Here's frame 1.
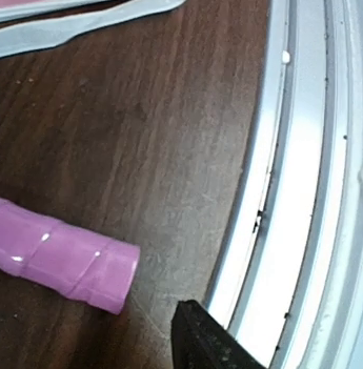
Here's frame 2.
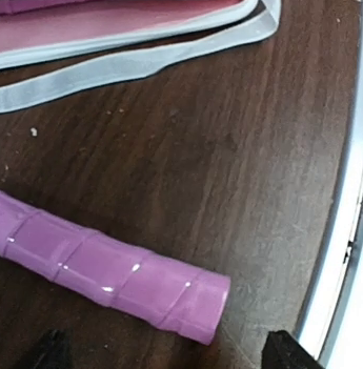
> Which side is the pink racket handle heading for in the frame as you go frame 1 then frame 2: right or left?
right
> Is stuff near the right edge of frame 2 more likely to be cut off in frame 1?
no
